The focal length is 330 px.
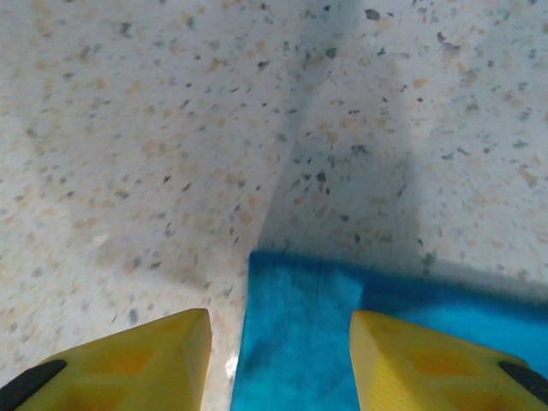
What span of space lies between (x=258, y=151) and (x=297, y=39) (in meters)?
0.031

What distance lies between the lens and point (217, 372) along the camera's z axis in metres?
0.110

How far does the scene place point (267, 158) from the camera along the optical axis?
94mm

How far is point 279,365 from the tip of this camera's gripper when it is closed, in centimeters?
1.9

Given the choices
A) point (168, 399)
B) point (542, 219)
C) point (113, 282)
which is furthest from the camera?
point (113, 282)

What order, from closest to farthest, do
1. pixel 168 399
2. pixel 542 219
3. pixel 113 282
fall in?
pixel 168 399 < pixel 542 219 < pixel 113 282

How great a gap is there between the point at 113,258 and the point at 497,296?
11.5 cm

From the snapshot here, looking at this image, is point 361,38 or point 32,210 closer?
point 361,38

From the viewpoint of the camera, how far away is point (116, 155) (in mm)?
102

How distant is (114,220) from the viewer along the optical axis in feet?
0.349

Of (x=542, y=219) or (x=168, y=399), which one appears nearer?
(x=168, y=399)

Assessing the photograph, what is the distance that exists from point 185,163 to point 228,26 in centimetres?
3.9

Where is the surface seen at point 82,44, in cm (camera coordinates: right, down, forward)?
(-5.7, -4.8, 9.8)

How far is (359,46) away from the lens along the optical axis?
8.4 cm

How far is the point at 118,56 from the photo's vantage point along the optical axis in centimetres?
9.6

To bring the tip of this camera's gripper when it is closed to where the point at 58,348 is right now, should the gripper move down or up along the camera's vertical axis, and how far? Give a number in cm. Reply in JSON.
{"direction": "down", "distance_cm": 1.8}

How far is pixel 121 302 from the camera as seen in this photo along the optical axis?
0.367ft

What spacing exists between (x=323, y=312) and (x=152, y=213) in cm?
6.0

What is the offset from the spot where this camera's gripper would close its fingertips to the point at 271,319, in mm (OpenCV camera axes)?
(-2, 1, 8)

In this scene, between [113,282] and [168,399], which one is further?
[113,282]

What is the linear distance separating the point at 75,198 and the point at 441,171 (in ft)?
0.362

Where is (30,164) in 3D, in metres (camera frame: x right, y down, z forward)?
(-0.080, -0.013, 0.109)

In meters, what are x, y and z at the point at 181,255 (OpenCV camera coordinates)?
(-0.029, 0.016, 0.104)

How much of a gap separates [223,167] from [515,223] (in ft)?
0.261

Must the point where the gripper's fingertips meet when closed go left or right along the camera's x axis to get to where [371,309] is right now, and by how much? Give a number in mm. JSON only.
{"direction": "right", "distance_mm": 26}

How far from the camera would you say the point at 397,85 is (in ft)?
0.277

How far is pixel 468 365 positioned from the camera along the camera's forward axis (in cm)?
6.3
